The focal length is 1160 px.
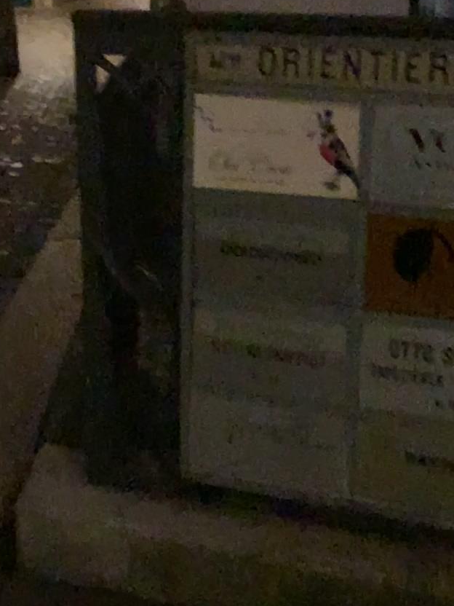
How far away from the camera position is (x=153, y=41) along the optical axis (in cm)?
220

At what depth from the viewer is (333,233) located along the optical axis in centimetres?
215

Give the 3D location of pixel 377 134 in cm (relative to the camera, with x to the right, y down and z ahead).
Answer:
(27, -30, 206)

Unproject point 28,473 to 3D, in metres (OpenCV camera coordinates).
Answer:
(-0.46, 0.40, 2.69)

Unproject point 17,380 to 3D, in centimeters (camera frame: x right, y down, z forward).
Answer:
(-66, 25, 365)

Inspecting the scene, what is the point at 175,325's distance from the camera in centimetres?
240

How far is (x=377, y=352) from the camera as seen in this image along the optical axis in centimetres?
218

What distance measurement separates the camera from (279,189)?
216cm

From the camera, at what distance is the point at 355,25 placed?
2.03 m

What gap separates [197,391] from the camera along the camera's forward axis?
2.34 m

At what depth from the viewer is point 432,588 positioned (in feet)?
7.24

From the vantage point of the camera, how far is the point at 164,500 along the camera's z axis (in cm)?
245

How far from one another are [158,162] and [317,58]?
953 millimetres
